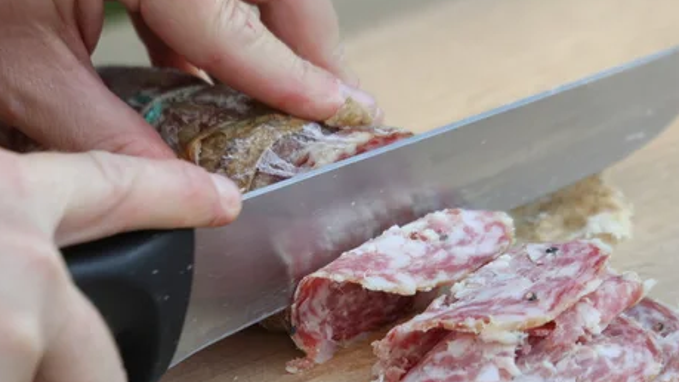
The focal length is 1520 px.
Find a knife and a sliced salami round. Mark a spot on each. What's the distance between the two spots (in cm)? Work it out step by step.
Knife: at (366, 202), depth ~ 49.9 cm
Sliced salami round: at (392, 277), depth ~ 47.8 cm
Offset across the image ~ 2.6 cm
Depth offset = 49.9 - 47.8 = 2.1 cm
Distance = sqrt(offset across the image**2 + depth offset**2) = sqrt(2.6**2 + 2.1**2) = 3.3 cm
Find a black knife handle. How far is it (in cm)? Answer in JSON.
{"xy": [139, 293], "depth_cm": 42.7}
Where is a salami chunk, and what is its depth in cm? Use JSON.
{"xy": [227, 128], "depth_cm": 51.8}
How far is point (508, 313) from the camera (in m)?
0.46
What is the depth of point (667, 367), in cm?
47.4
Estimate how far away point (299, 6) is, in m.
0.56
